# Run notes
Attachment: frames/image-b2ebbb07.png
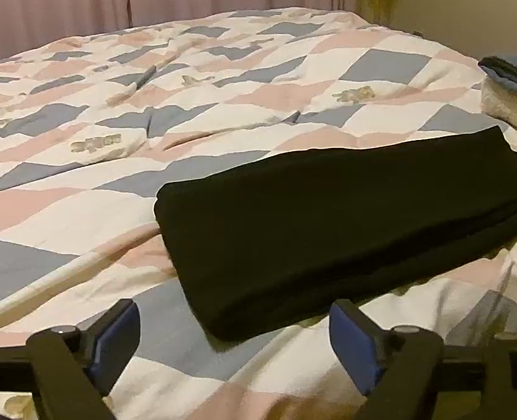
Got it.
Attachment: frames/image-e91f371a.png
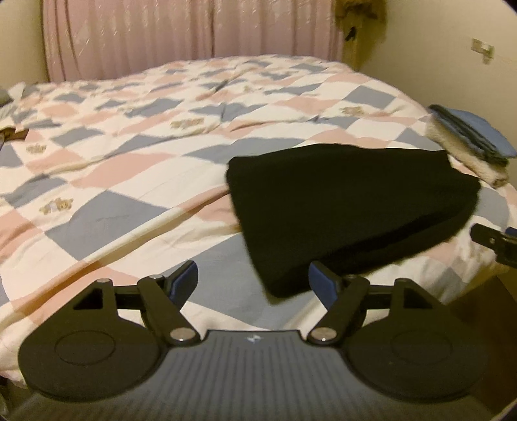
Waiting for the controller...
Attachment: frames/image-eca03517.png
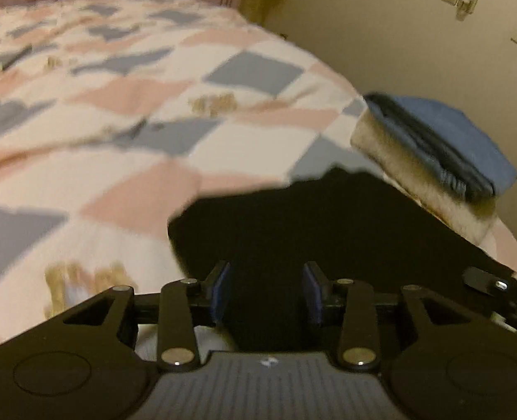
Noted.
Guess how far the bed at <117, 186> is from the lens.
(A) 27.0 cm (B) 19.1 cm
A
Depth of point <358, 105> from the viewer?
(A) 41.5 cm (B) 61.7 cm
B
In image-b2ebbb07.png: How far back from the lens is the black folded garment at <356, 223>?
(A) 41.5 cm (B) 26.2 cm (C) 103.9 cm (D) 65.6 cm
A
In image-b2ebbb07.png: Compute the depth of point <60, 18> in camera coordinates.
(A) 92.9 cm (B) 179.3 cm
B
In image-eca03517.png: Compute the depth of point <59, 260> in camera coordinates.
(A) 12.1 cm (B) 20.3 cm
B
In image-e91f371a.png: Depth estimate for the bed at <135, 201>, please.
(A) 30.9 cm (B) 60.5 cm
A
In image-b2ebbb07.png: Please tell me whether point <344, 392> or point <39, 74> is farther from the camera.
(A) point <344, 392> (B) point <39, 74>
B
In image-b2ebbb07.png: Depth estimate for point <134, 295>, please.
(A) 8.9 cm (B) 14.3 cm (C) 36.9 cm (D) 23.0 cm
C
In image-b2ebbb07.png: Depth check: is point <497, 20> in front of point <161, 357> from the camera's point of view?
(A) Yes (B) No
B
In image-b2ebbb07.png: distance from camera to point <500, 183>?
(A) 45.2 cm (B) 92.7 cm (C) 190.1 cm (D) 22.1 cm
A
